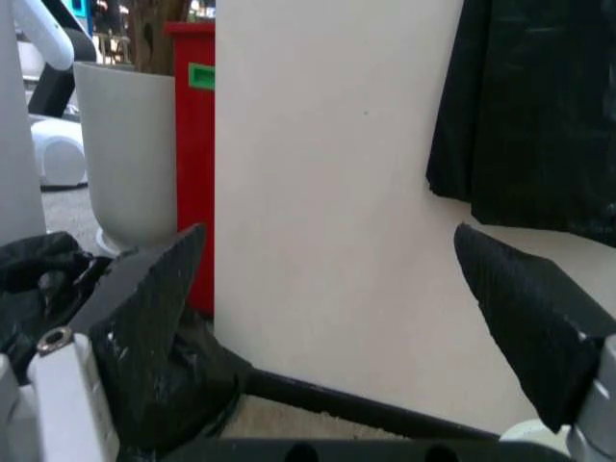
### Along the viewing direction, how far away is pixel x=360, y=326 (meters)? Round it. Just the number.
0.62

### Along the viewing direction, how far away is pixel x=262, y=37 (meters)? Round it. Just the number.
0.53

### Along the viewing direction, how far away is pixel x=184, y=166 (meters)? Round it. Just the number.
0.76

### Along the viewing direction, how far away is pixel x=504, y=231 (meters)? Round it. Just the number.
0.53

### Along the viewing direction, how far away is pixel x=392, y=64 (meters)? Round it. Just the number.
0.50

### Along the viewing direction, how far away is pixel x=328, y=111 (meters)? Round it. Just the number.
0.54

